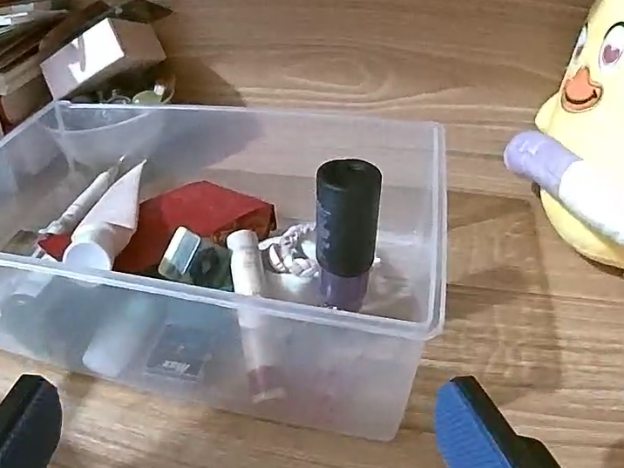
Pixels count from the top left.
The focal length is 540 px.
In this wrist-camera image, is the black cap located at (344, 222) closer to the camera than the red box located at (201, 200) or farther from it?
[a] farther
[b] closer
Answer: b
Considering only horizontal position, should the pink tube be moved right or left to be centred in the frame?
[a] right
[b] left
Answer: a
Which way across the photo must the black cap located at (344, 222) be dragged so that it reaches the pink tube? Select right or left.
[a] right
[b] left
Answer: b
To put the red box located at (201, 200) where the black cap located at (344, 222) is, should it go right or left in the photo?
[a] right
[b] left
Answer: a
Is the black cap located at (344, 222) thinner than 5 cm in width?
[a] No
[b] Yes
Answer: b
